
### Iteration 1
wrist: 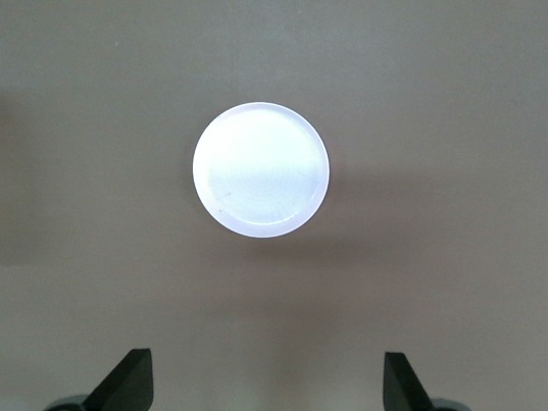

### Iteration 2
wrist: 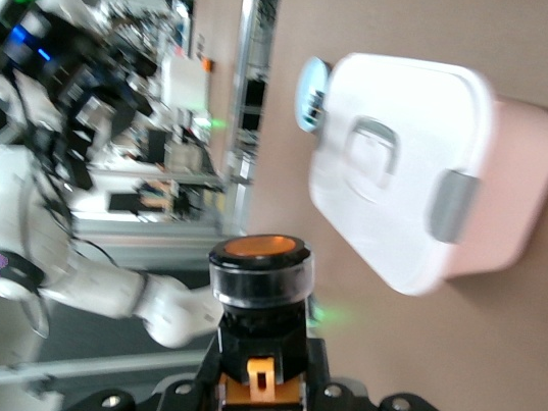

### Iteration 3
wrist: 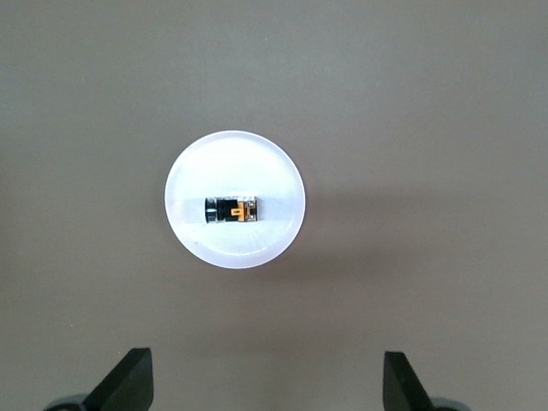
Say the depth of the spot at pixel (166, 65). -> Approximately 515 millimetres
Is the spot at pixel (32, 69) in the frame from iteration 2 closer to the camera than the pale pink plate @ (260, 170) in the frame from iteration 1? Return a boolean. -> True
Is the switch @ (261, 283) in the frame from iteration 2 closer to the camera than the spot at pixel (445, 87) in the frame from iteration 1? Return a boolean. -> True
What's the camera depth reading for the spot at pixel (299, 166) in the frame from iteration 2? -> Approximately 1128 millimetres
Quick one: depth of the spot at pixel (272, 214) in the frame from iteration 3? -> Approximately 542 millimetres
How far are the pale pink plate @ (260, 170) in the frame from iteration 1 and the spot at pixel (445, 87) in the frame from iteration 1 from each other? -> Approximately 272 millimetres
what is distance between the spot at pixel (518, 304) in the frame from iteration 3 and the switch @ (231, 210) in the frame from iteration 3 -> Approximately 439 millimetres
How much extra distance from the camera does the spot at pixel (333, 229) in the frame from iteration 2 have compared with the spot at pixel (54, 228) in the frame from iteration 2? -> Approximately 259 millimetres
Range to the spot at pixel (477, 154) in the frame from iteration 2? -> Approximately 331 millimetres
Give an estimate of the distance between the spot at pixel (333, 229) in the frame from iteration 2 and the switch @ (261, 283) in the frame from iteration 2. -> Approximately 792 millimetres
